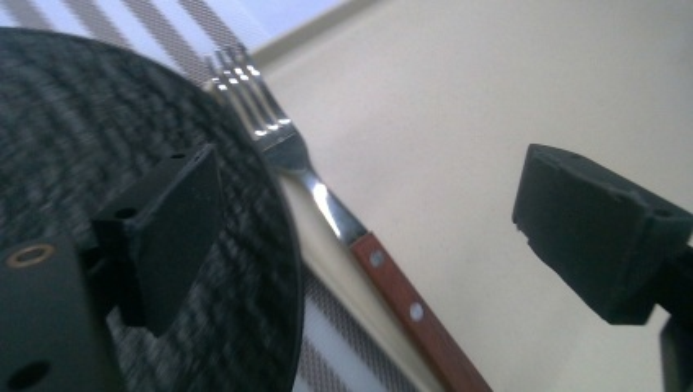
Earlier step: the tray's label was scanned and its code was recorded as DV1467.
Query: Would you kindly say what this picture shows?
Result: The picture shows a fork with a wooden-looking handle lying between a dark, textured round object and a beige tray, with dark gripper fingers in view.
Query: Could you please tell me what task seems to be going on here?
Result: Possibly picking up a fork.
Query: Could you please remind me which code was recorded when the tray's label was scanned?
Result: The recorded code was DV1467.
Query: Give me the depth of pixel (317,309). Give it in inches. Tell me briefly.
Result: About 6.0 inches from the camera.
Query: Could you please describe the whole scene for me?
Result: A metal fork with a reddish-brown riveted handle rests along the edge of a beige tray, beside a round black object with a rough-looking surface. A striped grey and white surface is visible beneath them. Two dark gripper fingers reach in from the left and right sides.
